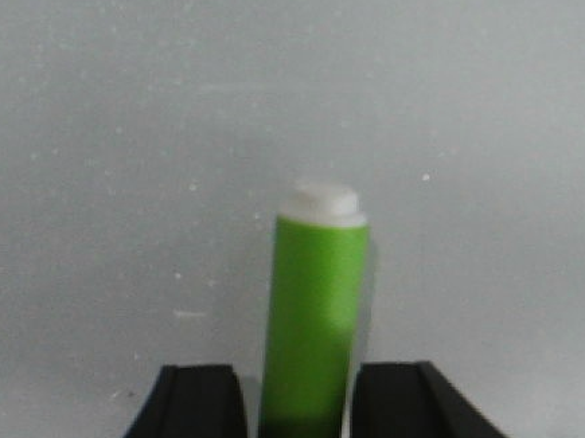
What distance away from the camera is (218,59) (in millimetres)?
116

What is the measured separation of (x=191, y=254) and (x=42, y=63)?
0.138 feet

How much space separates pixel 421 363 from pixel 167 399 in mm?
41

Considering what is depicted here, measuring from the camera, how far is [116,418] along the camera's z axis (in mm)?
125

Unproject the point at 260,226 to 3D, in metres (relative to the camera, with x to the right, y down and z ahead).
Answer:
(-0.006, 0.001, 0.120)

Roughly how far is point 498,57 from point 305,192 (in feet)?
0.132

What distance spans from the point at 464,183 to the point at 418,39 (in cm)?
2.6

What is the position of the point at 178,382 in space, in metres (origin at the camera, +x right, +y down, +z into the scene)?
(-0.018, 0.025, 0.101)

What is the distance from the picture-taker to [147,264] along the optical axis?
121 millimetres

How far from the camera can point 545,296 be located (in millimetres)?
121

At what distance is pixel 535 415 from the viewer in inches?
4.87

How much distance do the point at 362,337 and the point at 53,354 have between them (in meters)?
0.058

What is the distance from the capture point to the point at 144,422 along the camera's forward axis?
9.1 cm

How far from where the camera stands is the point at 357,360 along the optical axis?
12.3cm

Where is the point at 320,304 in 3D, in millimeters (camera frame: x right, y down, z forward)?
(4, 13, 101)

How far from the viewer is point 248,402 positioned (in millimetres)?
123

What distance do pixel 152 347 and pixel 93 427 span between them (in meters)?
0.020

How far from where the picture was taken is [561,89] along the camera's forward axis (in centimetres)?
11.6
